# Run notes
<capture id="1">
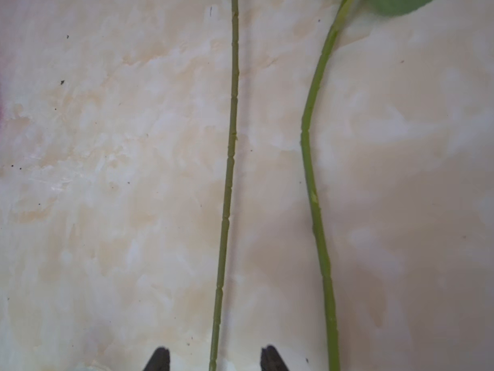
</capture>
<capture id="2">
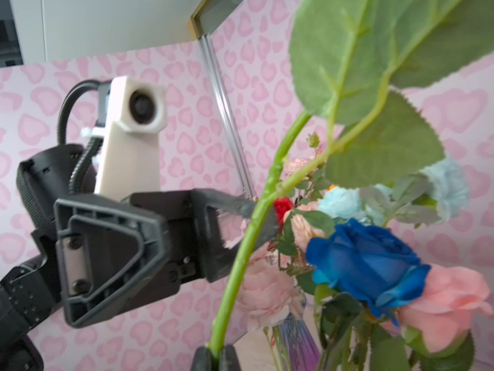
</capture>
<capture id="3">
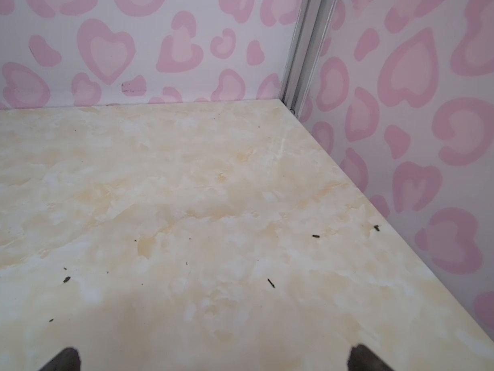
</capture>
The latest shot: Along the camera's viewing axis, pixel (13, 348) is 14cm out.
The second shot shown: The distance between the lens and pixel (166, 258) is 10cm.
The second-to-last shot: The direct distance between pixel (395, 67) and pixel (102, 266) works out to 14cm.
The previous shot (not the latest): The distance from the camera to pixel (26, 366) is 34cm.
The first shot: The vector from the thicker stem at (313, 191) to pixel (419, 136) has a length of 5cm.
